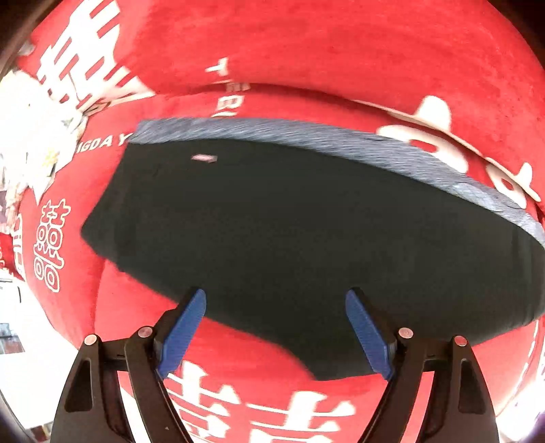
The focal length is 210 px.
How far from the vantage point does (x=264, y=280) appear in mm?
172

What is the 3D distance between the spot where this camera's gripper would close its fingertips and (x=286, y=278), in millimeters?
40

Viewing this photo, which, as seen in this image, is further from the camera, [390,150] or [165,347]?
[390,150]

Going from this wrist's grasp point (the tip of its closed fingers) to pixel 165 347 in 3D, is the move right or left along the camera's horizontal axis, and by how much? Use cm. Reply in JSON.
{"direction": "left", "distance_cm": 4.2}

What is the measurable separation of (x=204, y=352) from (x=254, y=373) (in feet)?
0.167

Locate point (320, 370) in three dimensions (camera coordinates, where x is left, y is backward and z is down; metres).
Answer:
(-0.040, -0.147, 0.122)

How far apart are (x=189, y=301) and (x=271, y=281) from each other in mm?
85

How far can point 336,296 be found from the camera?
0.524 ft

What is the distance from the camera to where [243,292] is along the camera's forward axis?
0.171 m

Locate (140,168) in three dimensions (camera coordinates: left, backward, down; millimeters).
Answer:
(185, -236, -83)

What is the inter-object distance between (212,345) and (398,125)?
30.8 cm

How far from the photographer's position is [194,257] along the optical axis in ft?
0.613

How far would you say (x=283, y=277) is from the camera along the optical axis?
170mm

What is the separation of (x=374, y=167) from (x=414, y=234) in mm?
75

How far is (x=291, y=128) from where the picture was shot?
0.203 m

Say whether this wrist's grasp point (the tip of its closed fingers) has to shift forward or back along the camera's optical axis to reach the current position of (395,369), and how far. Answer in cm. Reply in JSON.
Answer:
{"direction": "back", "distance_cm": 7.9}

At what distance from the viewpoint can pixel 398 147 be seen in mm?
177

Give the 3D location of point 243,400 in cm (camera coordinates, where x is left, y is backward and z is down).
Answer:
(3.0, -15.0, 16.6)

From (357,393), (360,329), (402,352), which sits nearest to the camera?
(402,352)

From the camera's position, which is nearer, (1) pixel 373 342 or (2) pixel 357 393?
(1) pixel 373 342

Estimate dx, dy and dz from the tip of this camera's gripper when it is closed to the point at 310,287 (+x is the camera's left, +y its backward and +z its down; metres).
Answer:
(-0.030, -0.034, 0.014)

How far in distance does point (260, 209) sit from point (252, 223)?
1.5cm

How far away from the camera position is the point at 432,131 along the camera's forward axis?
7.21 inches

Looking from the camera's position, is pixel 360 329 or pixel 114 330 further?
pixel 114 330

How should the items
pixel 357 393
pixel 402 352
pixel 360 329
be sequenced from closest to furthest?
pixel 402 352, pixel 360 329, pixel 357 393

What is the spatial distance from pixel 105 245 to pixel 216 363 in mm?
212

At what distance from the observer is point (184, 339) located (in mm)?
81
